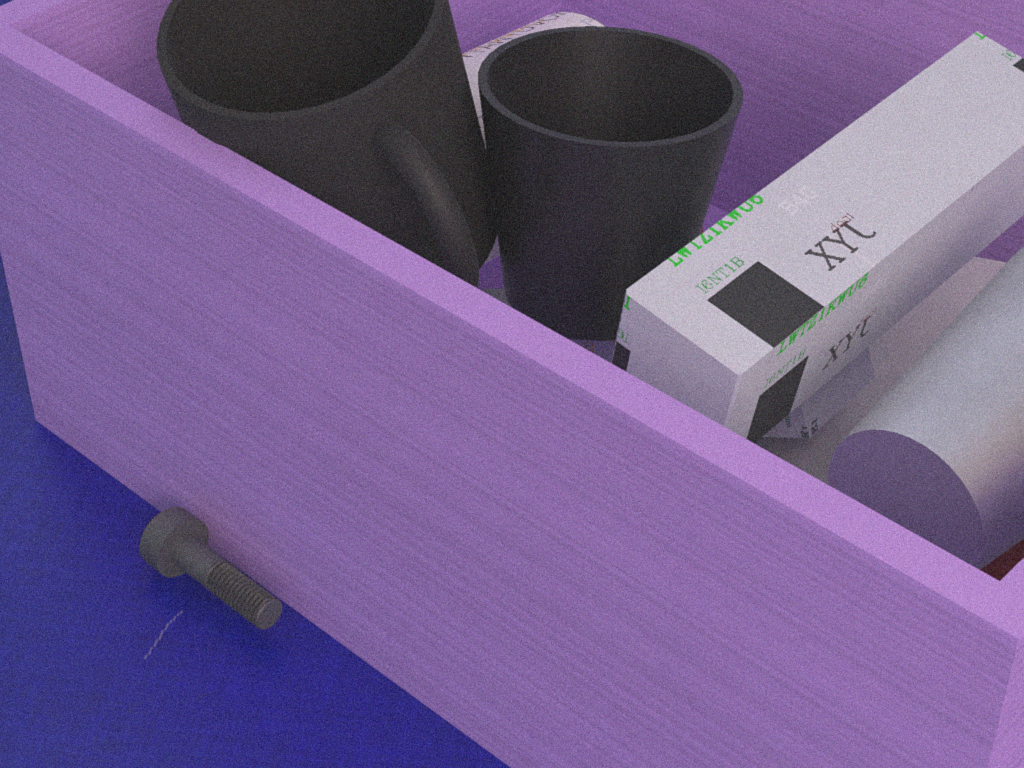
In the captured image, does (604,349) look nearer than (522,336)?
No

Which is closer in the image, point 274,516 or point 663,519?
point 663,519

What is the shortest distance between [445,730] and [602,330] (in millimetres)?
138

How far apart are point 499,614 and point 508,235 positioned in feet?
0.40

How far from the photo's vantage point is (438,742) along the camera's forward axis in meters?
0.62

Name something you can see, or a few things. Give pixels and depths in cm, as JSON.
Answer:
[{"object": "box", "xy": [834, 246], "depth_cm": 54.9}, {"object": "bolt", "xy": [191, 555], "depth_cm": 65.9}]

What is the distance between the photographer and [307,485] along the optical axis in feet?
2.01

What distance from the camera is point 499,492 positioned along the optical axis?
53.7 centimetres

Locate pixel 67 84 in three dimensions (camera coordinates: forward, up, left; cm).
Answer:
(60.2, 9.4, 13.9)

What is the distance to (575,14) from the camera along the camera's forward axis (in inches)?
29.52

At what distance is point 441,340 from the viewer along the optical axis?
0.52 m

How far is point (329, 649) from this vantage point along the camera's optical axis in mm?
647

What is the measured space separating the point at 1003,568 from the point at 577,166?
0.17 meters

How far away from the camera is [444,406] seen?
1.757 ft

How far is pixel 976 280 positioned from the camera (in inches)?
27.40

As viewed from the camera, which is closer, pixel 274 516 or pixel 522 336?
pixel 522 336

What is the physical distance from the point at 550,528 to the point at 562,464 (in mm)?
26

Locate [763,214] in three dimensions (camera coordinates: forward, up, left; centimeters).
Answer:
(55.5, 4.9, -7.3)
